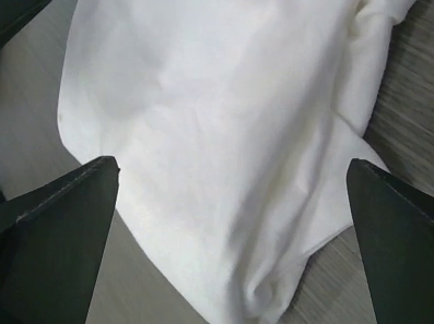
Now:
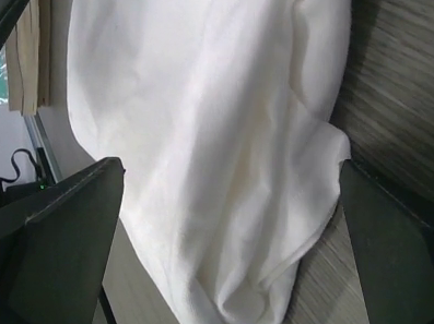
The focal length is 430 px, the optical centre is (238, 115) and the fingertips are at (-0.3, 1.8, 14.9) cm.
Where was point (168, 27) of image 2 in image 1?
[205, 46]
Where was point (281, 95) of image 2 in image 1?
[325, 113]
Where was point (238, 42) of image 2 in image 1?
[294, 68]
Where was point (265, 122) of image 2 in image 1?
[307, 135]
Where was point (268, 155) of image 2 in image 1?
[309, 162]
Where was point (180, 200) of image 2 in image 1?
[226, 198]
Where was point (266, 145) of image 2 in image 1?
[307, 154]
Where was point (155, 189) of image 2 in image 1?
[183, 189]
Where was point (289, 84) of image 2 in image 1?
[330, 105]
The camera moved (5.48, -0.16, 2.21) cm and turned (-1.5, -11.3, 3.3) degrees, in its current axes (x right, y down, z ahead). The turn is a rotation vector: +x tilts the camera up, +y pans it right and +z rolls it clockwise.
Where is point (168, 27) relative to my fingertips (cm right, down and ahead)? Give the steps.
Same point in image 1: (205, 46)
Lens distortion: small
Without the rotation = (205, 46) rotated by (1.5, 11.3, -3.3) degrees = (286, 34)
Shift in x = 286 - 168 = 118 px
Pixels from centre = 286 - 238 = 48 px
Depth = (focal length * move right - pixels from centre * move ahead) / shift = (430 * 5.48 - 48 * 2.21) / 118 = (2356.4 - 106.08) / 118 = 2250.32 / 118 = 19.1 cm
Right of the camera = (x - centre x) * depth / focal length = (168 - 238) * 19.1 / 430 = -3.1 cm
Down from the camera = (y - centre y) * depth / focal length = (27 - 115) * 19.1 / 430 = -3.9 cm
From the fingertips = (right, down, depth) - fingertips = (-3.1, -3.9, 19.1) - (-0.3, 1.8, 14.9) = (-2.8, -5.7, 4.2) cm
Would closing now pinch that exact spot? no
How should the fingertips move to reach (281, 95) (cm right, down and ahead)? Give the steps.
Same point in image 1: (325, 113)
Lens distortion: small
Without the rotation = (325, 113) rotated by (1.5, 11.3, -3.3) degrees = (418, 93)
Shift in x = 418 - 281 = 137 px
Pixels from centre = 418 - 238 = 180 px
Depth = (focal length * move right - pixels from centre * move ahead) / shift = (430 * 5.48 - 180 * 2.21) / 137 = (2356.4 - 397.8) / 137 = 1958.6 / 137 = 14.3 cm
Right of the camera = (x - centre x) * depth / focal length = (281 - 238) * 14.3 / 430 = 1.4 cm
Down from the camera = (y - centre y) * depth / focal length = (95 - 115) * 14.3 / 430 = -0.7 cm
From the fingertips = (right, down, depth) - fingertips = (1.4, -0.7, 14.3) - (-0.3, 1.8, 14.9) = (1.7, -2.5, -0.6) cm
Would closing now pinch that exact spot? no
